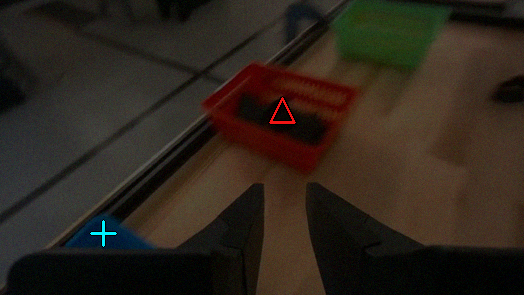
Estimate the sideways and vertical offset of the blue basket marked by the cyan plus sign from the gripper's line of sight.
141 millimeters to the left / 83 millimeters down
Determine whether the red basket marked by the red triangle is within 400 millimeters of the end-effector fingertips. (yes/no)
yes
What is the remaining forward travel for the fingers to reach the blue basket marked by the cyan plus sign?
82 millimeters
